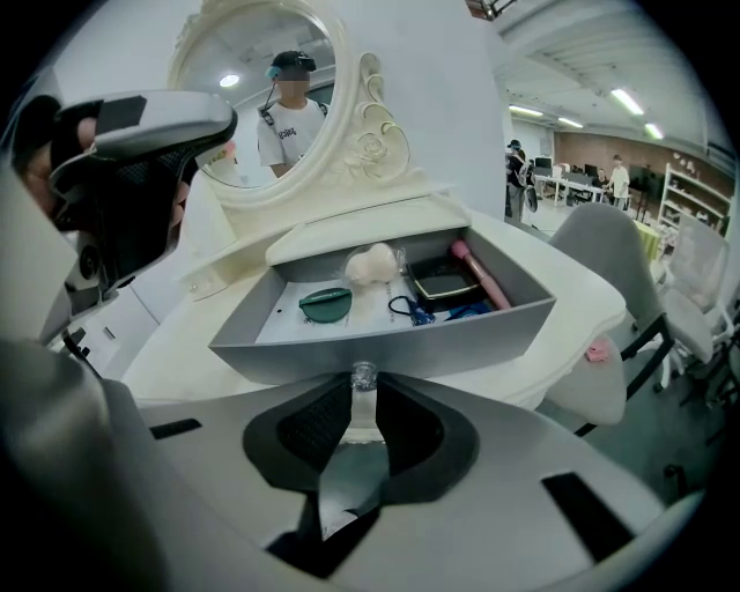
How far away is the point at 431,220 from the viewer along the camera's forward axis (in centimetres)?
17.9

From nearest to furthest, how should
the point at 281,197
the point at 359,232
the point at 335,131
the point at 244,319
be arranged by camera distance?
1. the point at 244,319
2. the point at 359,232
3. the point at 335,131
4. the point at 281,197

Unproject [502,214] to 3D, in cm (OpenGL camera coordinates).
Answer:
(42.1, 24.2, -44.3)

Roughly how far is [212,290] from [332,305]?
0.411m

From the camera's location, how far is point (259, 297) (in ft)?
0.597

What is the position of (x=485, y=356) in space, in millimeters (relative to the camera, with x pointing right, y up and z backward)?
(88, -49, -113)

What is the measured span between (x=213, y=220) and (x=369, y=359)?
1.535 ft

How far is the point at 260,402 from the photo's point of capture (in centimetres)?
6.1

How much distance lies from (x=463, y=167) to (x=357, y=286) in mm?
436

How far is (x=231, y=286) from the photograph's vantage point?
0.379 meters

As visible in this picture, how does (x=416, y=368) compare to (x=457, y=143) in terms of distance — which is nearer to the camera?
(x=416, y=368)

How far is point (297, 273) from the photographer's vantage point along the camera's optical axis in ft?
0.737

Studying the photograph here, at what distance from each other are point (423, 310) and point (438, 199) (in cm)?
17.6

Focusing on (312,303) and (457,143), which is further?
(457,143)

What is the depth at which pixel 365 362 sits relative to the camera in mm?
114

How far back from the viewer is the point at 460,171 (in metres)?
0.369

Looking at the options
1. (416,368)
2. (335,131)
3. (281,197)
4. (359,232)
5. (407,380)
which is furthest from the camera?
(281,197)

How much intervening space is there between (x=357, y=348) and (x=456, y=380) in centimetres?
8.3

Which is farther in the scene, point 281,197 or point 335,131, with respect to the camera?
point 281,197

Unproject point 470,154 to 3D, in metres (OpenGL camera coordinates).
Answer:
(0.264, 0.356, -0.345)

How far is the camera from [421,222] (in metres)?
0.179

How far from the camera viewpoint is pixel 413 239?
18.1 centimetres

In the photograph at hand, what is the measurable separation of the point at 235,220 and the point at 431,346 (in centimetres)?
52.7
